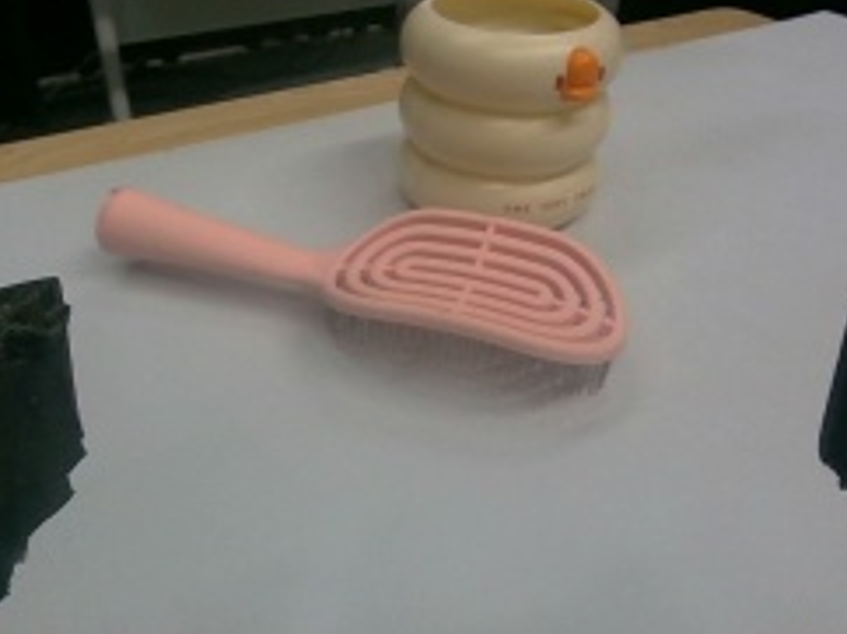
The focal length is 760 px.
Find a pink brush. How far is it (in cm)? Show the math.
Pixel: (474, 274)
Edges: (112, 194), (623, 328)
Span in the image = √((623 − 112)² + (328 − 194)²) = 528 px
True span ≈ 21.9 cm
Depth = focal length × true span ÷ span in the image = 760 × 21.9 ÷ 528 = 31.5 cm
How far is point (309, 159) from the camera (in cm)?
44.1
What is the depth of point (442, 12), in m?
0.373
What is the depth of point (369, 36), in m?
2.348
